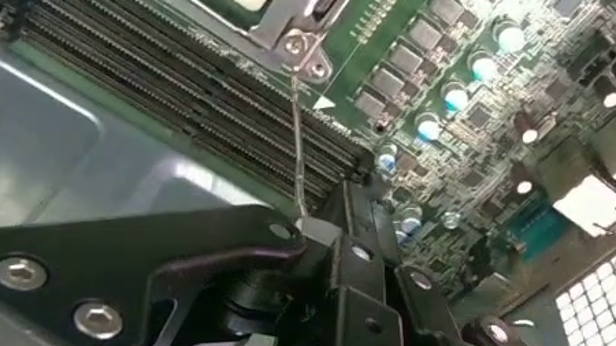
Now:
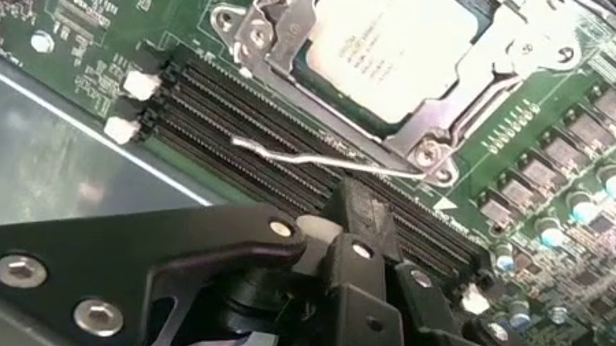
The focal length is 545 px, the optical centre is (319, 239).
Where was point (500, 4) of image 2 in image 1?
out of view
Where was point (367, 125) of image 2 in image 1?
[231, 16]
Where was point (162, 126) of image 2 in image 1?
[29, 28]
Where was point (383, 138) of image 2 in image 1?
[248, 30]
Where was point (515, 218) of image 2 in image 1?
[393, 114]
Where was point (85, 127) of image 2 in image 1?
out of view
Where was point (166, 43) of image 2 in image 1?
out of view
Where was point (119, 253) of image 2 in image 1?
on the gripper
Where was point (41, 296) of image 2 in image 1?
on the gripper
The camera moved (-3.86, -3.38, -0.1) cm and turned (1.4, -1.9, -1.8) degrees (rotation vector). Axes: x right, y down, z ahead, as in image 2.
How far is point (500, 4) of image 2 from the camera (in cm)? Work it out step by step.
Same point in image 1: out of view, so can't triangulate
Depth by eye ≈ 16.2 cm
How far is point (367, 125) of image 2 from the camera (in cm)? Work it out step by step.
Same point in image 1: (231, 16)
Lens distortion: small
With the camera's turn undone = (231, 16) rotated by (-1.4, 1.9, 1.8) degrees = (257, 30)
Disparity in x = 257 − 367 = -110 px
Pixels from centre = 257 − 319 = -62 px
Depth = (focal length × move right − pixels from centre × move ahead) / disparity = (545 × (-3.86) − (-62) × (-0.1)) / (-110) = (-2103.7 − 6.2) / (-110) = -2109.9 / (-110) = 19.2 cm
